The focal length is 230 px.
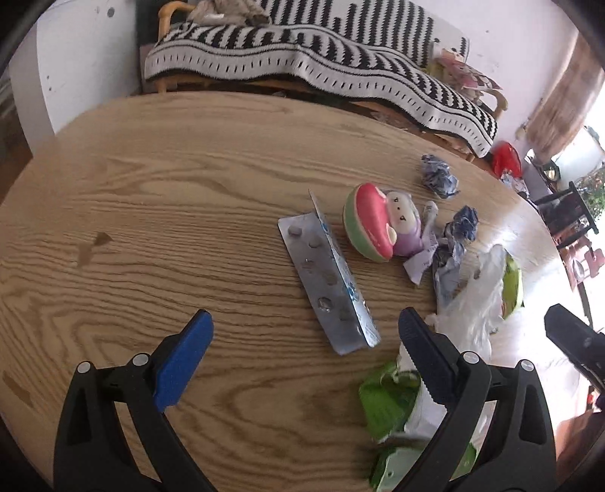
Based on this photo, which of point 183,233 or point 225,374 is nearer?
point 225,374

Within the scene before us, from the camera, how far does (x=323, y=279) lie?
6.35 inches

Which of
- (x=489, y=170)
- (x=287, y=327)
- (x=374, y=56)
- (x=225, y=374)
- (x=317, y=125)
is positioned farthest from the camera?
(x=489, y=170)

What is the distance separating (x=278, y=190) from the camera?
0.658 ft

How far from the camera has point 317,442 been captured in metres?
0.104

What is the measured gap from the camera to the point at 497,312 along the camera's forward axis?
0.447 ft

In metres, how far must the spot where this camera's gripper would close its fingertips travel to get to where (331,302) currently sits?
0.030

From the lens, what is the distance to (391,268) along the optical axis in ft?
0.600

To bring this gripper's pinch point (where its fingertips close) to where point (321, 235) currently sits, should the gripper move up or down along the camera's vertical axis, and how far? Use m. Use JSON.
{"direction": "up", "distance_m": 0.043}

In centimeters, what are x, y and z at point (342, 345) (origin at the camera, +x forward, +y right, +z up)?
(14.1, 2.5, -6.5)

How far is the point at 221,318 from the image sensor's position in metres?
0.135

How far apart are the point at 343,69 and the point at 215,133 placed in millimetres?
730

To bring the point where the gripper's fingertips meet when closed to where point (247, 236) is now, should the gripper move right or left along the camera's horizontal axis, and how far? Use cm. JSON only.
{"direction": "left", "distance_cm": 4.2}

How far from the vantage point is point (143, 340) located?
0.371 ft

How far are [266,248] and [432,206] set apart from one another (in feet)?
0.593

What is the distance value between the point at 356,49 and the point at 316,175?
0.894 m

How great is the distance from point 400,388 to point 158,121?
365mm

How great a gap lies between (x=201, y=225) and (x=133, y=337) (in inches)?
3.82

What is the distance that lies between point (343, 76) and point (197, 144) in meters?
0.758

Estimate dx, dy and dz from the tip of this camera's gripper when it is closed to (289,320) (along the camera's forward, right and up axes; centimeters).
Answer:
(1.4, -0.9, -1.4)

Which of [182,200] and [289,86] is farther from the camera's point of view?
[289,86]

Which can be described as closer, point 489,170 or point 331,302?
point 331,302

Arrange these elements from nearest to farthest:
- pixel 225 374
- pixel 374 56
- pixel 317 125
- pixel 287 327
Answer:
pixel 225 374
pixel 287 327
pixel 317 125
pixel 374 56

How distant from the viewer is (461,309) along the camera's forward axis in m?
0.138

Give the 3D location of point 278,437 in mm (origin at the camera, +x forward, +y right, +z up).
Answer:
(102, -15, -113)

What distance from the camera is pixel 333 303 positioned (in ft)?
0.503

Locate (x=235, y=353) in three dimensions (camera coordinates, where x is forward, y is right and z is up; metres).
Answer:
(0.125, -0.041, -0.065)
